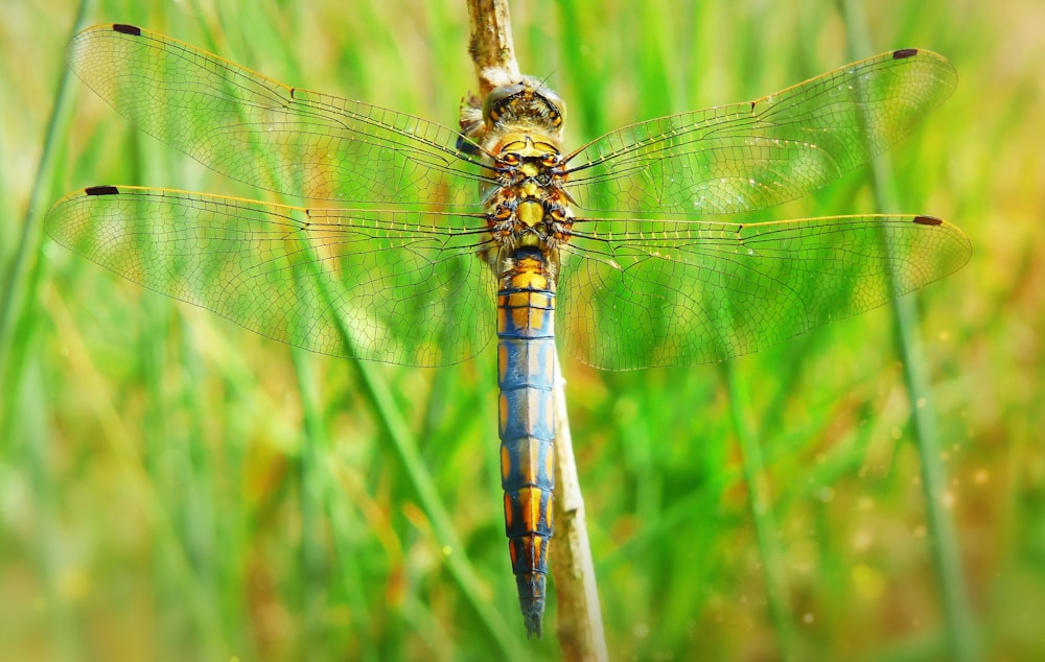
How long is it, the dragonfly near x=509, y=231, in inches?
3 in.

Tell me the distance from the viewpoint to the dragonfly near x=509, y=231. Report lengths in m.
0.09 m.

